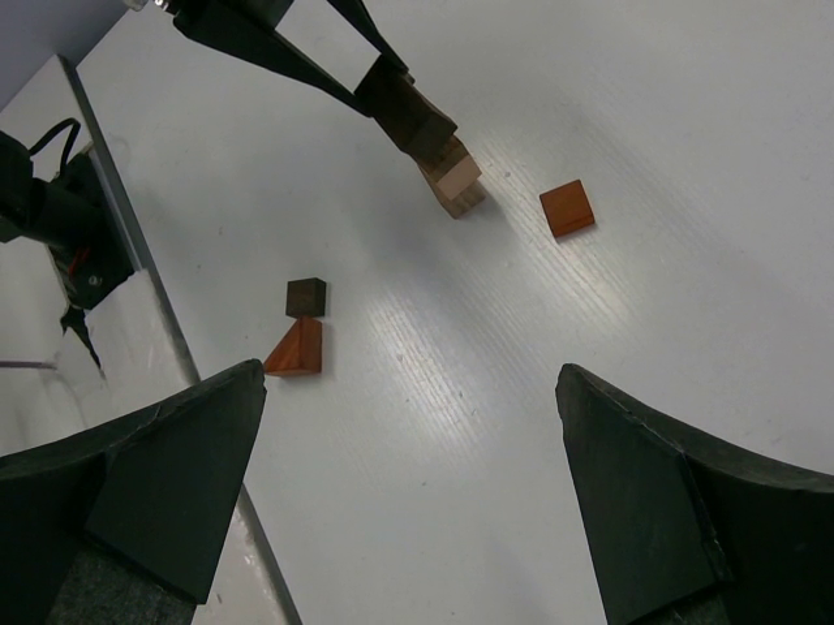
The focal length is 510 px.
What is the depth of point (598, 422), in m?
0.112
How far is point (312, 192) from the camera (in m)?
0.460
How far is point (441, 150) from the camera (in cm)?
31.6
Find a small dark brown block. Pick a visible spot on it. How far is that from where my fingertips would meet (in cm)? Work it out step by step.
Where the fingertips would meet: at (409, 373), depth ≈ 14.9 cm
Small dark brown block: at (305, 293), depth ≈ 42.0 cm
Ahead = object depth − fingertip depth = 42.0 − 14.9 = 27.1 cm
Right of the fingertips ≈ -9.5 cm
Down from the fingertips ≈ -3.2 cm
Distance = √(ahead² + right² + down²) = √(27.1² + (-9.5)² + (-3.2)²) = 28.9 cm
